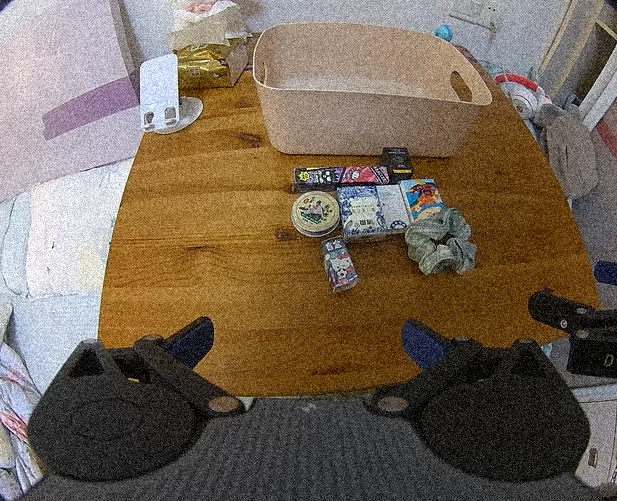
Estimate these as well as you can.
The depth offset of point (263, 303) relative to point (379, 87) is -12.6 centimetres.
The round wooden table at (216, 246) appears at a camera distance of 26.9 centimetres.
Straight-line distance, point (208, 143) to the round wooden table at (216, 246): 15.0 centimetres.
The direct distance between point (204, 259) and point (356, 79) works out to 34.6 centimetres.
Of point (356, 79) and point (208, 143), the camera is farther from point (356, 79).
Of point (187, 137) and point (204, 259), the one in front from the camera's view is point (204, 259).
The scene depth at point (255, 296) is 25.0 centimetres.
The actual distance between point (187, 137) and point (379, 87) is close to 29.0 centimetres.
